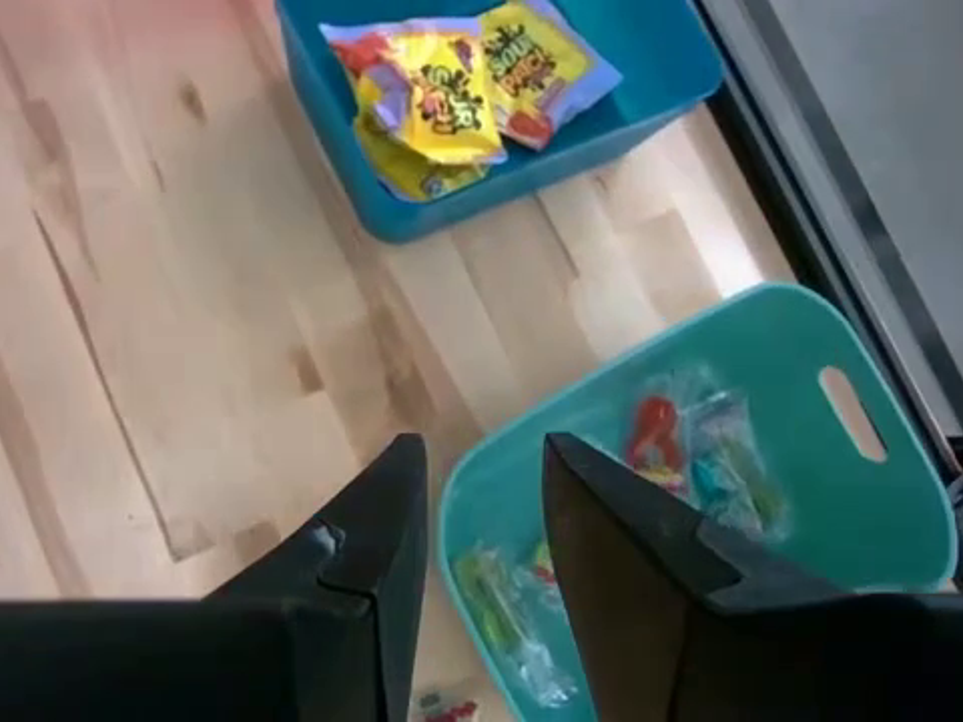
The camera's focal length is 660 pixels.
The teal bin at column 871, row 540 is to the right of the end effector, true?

Yes

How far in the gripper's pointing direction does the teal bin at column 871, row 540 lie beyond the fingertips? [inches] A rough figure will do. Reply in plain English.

The forward offset of the teal bin at column 871, row 540 from the gripper's fingertips along the approach axis is 6 in.

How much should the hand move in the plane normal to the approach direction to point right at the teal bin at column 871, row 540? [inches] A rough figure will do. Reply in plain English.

To line the gripper up with the teal bin at column 871, row 540 in its own frame, it should move 7 in to the right and 5 in down.

